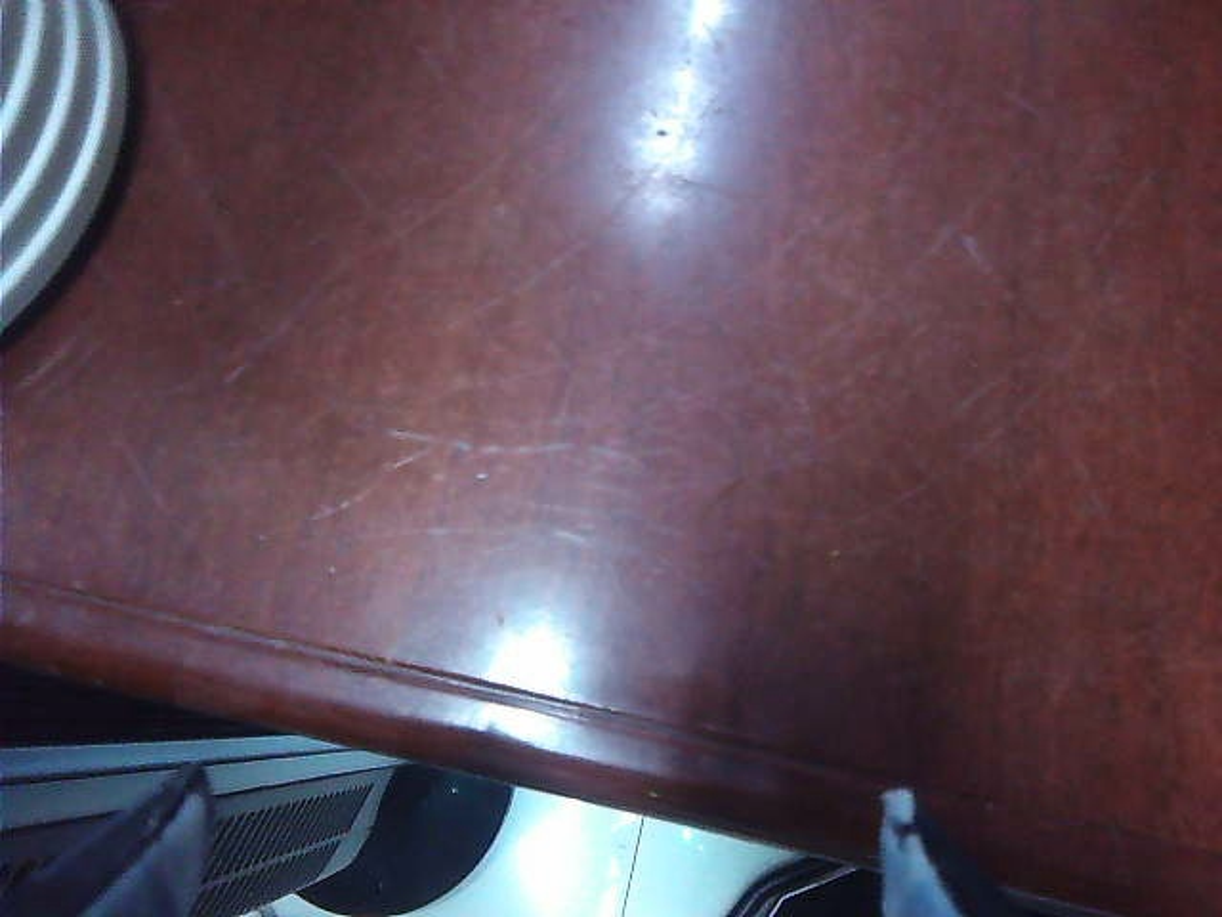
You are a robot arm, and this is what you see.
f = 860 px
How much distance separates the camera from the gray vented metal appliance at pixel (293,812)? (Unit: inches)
20 inches
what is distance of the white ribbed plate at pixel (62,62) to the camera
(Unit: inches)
8 inches
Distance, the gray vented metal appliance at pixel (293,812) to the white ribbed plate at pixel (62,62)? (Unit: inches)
17 inches
